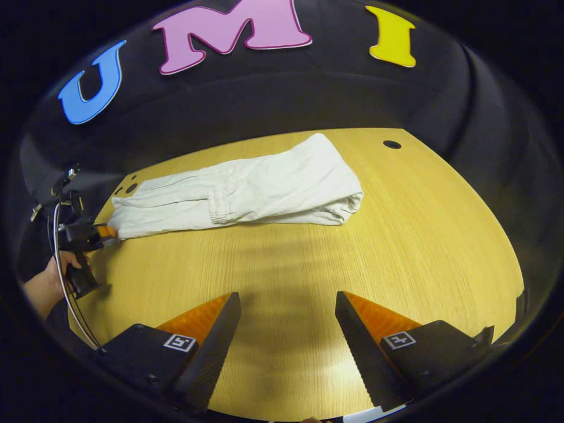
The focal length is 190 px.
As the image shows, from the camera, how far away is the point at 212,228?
335 mm

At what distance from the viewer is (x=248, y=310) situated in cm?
21.9

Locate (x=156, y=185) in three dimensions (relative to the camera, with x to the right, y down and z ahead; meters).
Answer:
(-0.380, -0.092, 0.476)

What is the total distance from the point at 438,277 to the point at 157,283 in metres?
0.466

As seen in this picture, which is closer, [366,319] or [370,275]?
[366,319]

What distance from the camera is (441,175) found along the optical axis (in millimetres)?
348

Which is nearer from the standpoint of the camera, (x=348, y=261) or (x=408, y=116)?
(x=348, y=261)

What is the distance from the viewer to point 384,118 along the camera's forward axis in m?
0.503

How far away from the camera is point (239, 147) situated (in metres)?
0.549

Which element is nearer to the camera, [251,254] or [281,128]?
[251,254]

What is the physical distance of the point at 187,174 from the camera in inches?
18.58

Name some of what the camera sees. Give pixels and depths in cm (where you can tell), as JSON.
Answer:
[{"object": "black cloth wall", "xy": [261, 100], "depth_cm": 43.0}, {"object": "pale wooden table", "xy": [319, 282], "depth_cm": 23.6}, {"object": "thin cable", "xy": [65, 291]}, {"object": "white cotton trousers", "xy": [255, 191], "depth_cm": 32.2}]

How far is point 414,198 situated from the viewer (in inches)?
12.35

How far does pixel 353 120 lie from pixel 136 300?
77.8 centimetres

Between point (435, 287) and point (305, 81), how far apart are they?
575 mm

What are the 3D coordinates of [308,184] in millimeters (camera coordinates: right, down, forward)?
(45, -53, 316)

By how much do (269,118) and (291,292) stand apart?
514 millimetres

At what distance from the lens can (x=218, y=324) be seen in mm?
93
